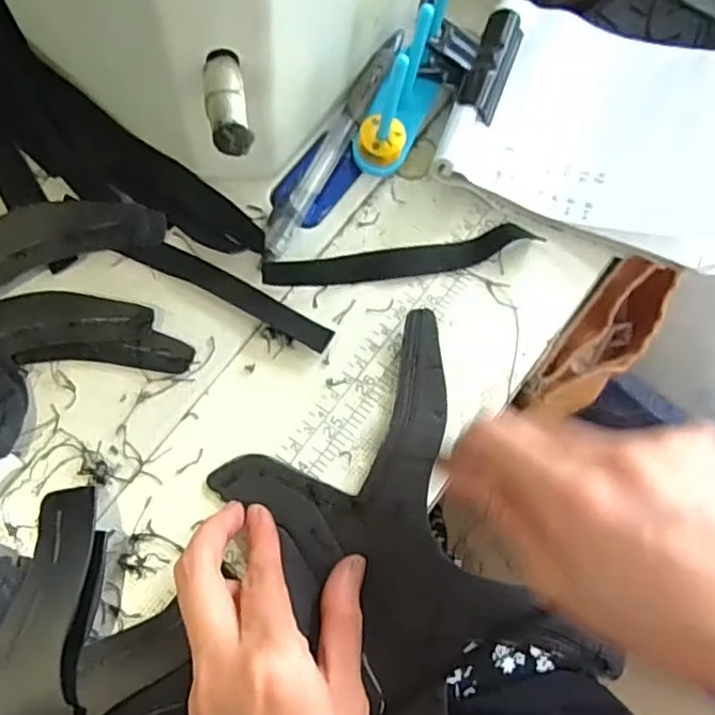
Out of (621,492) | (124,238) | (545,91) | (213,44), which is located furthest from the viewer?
(545,91)

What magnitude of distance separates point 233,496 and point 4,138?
0.665 feet

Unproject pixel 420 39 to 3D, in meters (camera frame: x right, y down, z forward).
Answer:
(0.026, -0.135, 0.290)

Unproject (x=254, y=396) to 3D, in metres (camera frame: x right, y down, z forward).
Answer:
(-0.048, 0.019, 0.290)

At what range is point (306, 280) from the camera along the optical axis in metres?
0.31

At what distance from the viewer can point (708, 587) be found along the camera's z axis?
0.18 m

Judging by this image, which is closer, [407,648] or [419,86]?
[407,648]

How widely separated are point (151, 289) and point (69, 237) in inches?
1.63

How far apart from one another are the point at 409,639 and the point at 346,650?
3.6 centimetres

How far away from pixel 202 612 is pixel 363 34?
26.1 cm

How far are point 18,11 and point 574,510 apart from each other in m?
0.31

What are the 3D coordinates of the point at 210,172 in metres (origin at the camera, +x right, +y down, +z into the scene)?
(-0.070, -0.086, 0.308)

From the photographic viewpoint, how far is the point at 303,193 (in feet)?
1.02

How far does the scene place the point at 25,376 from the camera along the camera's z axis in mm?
278

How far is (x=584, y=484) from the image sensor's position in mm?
191

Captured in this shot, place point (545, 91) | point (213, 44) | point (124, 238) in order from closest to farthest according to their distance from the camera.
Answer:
point (213, 44) → point (124, 238) → point (545, 91)

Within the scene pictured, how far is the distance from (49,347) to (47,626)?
0.12m

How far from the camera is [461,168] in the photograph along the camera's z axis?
0.31 m

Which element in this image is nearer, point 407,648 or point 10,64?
point 407,648

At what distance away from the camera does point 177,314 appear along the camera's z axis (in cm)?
29.6

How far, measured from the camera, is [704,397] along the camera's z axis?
0.46 meters

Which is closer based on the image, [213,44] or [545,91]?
[213,44]

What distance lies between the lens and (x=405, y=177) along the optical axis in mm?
331
